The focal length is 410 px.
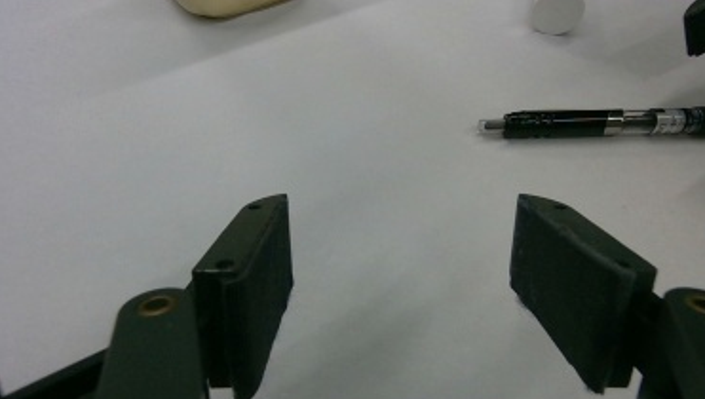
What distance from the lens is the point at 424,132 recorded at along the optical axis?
187 millimetres

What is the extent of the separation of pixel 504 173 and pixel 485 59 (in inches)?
3.27

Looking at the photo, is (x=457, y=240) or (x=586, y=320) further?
(x=457, y=240)

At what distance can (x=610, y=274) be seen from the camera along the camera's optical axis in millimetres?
66

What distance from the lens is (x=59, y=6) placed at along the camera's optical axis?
263mm

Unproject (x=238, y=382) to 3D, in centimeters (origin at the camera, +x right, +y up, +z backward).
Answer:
(-2.0, -3.2, -7.3)

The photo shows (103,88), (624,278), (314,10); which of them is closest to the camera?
(624,278)

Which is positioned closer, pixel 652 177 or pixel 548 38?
pixel 652 177

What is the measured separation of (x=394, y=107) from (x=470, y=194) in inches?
2.39

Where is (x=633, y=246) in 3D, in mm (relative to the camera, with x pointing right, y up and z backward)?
(104, -17, -148)

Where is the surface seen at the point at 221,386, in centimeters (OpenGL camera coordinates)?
(-2.3, -3.3, -7.3)

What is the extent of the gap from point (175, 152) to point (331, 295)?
97 millimetres

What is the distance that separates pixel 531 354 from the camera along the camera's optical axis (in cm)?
12.5

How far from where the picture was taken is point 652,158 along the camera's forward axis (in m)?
0.174

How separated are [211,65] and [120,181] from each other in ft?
0.272

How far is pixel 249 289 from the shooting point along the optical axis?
0.071m

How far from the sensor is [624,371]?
69 mm

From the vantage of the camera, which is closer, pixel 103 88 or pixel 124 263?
pixel 124 263

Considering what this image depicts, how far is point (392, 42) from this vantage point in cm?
23.3

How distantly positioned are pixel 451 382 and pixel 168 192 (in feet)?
0.414

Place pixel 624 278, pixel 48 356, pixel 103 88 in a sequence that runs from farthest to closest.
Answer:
pixel 103 88
pixel 48 356
pixel 624 278

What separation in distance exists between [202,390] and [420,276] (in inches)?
3.93

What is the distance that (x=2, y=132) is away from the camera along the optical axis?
0.626 ft
